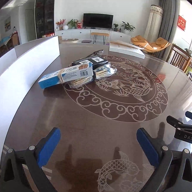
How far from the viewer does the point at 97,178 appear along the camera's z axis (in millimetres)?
98

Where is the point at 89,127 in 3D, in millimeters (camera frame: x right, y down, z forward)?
(-12, 59, 161)

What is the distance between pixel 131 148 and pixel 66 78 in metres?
0.20

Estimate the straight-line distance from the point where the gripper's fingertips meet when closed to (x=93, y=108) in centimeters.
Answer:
6.7

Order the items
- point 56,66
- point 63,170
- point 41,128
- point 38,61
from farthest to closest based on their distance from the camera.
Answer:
point 56,66
point 38,61
point 41,128
point 63,170

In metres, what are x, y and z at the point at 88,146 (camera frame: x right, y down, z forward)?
(-0.014, 0.085, 0.137)

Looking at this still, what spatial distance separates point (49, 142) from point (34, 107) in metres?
0.14

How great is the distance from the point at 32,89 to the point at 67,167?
0.741ft

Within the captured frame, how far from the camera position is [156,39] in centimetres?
185.0

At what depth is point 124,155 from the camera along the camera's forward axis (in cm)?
12.7

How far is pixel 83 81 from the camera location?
221 millimetres

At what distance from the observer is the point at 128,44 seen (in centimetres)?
46.7

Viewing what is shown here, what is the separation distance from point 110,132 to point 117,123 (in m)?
0.03

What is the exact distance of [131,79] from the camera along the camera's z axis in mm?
280

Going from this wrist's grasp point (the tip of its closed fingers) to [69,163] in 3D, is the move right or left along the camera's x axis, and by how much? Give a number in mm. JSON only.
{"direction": "left", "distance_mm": 45}

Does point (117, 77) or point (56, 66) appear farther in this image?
point (56, 66)

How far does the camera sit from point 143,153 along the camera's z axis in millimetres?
128

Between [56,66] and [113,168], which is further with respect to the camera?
[56,66]

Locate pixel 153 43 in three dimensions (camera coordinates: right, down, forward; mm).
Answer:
(1498, -1442, 1763)

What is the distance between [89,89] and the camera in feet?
0.75

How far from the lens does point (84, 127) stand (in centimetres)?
16.2

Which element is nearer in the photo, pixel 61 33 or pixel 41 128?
pixel 41 128

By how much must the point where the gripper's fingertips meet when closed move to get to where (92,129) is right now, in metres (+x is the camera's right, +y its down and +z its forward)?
(-0.009, 0.017, 0.032)

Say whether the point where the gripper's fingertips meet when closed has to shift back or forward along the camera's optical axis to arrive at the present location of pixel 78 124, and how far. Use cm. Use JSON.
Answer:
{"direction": "forward", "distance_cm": 3.7}

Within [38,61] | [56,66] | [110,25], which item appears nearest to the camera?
[38,61]

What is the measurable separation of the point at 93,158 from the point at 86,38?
3014 millimetres

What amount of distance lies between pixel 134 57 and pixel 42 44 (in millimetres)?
439
